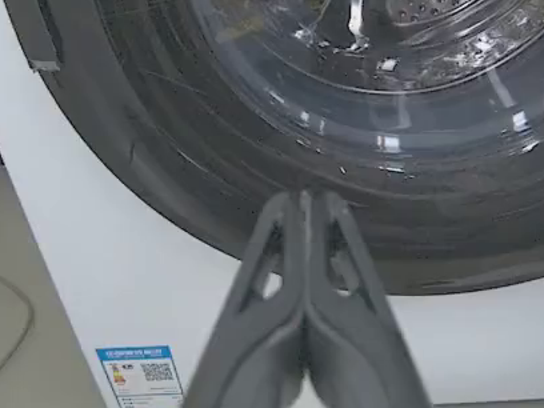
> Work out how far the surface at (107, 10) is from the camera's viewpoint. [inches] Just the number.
15.1
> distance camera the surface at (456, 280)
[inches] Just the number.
18.6
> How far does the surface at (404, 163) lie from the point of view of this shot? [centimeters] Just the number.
46.7
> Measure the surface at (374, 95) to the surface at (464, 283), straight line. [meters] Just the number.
0.152
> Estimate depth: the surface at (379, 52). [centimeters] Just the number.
45.5
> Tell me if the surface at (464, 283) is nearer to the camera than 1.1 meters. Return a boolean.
True
